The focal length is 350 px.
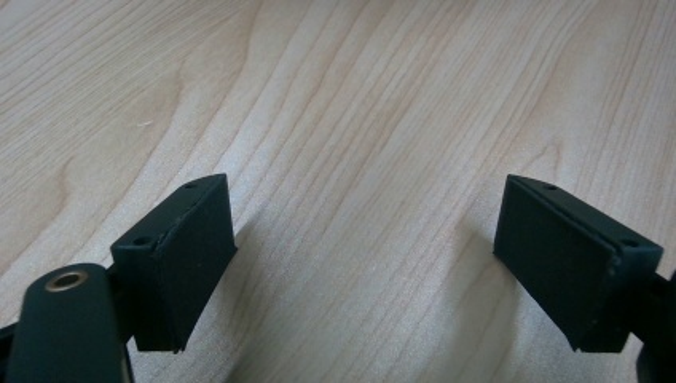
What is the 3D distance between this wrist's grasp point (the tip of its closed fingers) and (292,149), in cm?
3.3

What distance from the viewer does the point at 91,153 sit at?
11.6cm

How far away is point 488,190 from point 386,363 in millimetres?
61

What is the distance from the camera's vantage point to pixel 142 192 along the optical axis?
110 mm

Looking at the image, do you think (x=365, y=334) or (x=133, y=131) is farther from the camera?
(x=133, y=131)

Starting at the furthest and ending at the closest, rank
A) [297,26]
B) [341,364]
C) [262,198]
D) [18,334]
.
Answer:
[297,26] → [262,198] → [341,364] → [18,334]

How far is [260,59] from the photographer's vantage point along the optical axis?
13.6 cm

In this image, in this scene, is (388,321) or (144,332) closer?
(144,332)

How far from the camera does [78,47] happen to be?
0.139 m

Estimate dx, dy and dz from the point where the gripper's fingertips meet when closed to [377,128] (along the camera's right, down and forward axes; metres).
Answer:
(0.004, -0.030, 0.008)

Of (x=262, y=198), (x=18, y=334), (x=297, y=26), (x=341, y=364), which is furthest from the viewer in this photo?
(x=297, y=26)

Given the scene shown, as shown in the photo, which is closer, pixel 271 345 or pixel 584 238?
pixel 584 238

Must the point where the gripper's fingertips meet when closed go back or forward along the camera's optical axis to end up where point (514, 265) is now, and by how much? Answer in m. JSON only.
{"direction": "back", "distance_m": 0.025}

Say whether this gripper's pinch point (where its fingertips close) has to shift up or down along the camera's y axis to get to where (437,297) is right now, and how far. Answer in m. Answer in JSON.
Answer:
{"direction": "down", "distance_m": 0.022}

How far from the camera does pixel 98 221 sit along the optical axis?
0.106m

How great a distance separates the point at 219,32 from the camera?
142mm

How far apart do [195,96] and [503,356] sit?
12.9cm

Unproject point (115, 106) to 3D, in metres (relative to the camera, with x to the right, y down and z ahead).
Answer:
(-0.081, -0.031, 0.126)

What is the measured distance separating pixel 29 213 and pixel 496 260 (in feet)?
0.469

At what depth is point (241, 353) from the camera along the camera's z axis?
0.090 meters

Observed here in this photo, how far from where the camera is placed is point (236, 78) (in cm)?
13.1

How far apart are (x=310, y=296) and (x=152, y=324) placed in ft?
0.138

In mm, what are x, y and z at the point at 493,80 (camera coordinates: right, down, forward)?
(59, -43, 132)

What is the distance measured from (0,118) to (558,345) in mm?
193

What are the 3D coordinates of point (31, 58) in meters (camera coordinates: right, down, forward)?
(-0.121, -0.053, 0.136)

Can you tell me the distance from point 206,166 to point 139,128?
31 millimetres

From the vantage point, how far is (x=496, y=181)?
0.112 m
